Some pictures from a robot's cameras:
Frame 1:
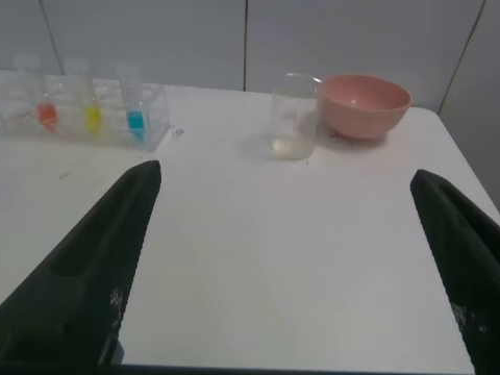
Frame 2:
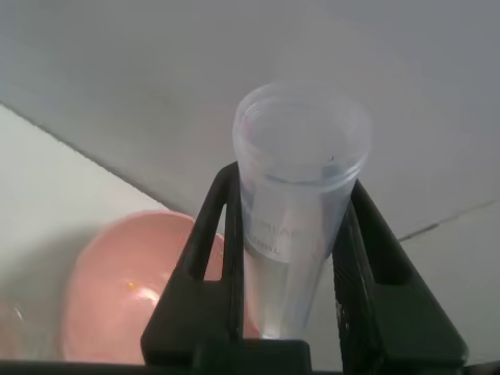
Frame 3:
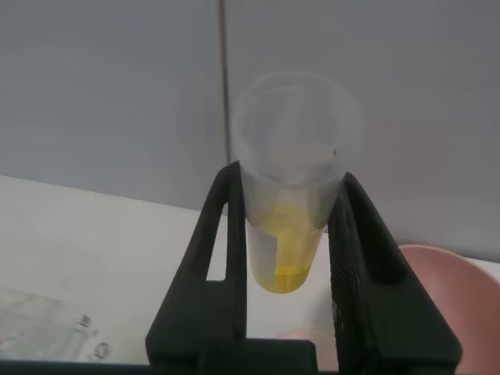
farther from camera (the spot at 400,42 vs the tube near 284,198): The spot at 400,42
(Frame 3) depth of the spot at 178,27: 0.28 metres
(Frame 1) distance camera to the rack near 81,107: 0.50 metres
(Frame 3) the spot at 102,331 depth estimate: 0.34 metres
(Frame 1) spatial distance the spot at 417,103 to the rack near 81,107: 0.62 metres
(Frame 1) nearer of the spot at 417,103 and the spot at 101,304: The spot at 101,304
